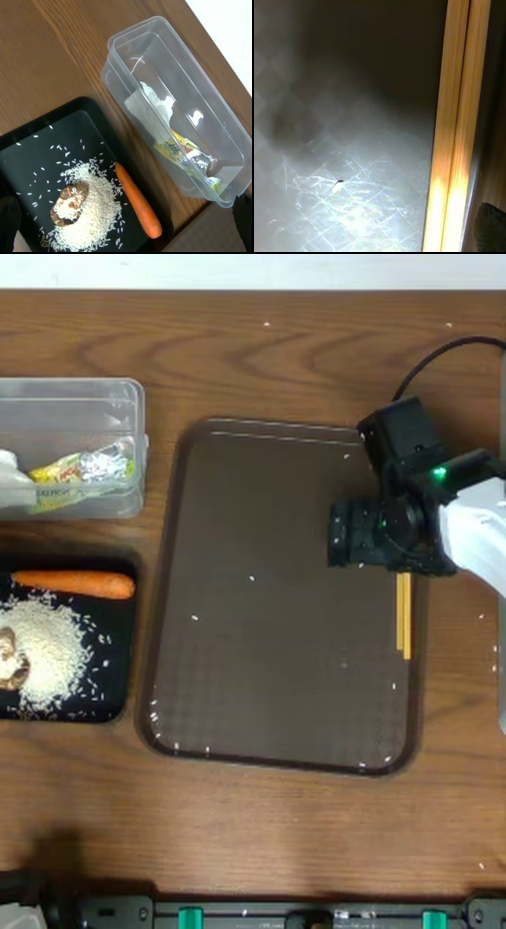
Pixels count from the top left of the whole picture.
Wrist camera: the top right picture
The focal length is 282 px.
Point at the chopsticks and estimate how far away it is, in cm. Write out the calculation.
Location: (462, 101)
Endpoints: (436, 125), (474, 129)
Apparent span = √((474 - 436)² + (129 - 125)²) = 38 px
Physical span ≈ 1.4 cm
Distance = focal length × physical span / apparent span = 282 × 1.4 / 38 = 10.4 cm
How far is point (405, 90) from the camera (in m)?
0.116
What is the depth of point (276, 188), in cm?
13.6
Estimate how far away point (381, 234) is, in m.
0.132
